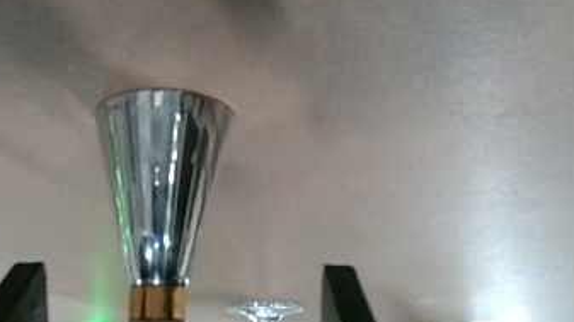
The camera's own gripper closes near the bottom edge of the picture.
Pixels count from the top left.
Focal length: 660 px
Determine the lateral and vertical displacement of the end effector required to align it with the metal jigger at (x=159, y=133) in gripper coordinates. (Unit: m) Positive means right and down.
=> -0.007, -0.044
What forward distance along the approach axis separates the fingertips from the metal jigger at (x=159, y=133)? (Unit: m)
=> 0.016
